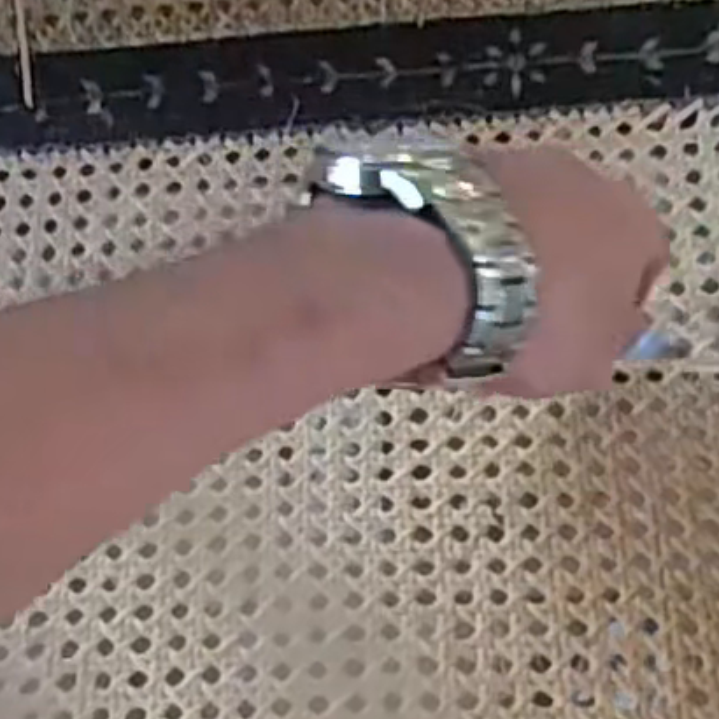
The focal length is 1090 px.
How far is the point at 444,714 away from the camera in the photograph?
1.176 feet

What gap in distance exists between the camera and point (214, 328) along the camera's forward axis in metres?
0.247

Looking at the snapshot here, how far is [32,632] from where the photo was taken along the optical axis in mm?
394

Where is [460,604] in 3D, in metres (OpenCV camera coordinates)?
(0.036, 0.087, 0.376)

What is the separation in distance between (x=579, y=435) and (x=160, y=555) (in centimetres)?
16.2

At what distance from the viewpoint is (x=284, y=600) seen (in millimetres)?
386

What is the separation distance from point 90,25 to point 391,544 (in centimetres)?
26.1

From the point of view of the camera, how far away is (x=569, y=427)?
15.83 inches

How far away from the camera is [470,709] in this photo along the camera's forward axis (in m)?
0.358

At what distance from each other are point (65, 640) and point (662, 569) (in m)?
0.214

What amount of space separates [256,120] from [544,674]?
26.1 centimetres

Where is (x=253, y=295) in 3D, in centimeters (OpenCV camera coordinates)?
(-2.4, -1.4, 25.2)

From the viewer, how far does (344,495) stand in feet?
1.312

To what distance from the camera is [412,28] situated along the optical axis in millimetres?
467

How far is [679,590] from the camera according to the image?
37.0cm

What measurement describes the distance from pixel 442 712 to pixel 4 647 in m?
0.160

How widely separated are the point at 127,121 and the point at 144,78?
0.066 ft

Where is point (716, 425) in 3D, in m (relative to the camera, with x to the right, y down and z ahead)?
(0.132, 0.025, 0.396)
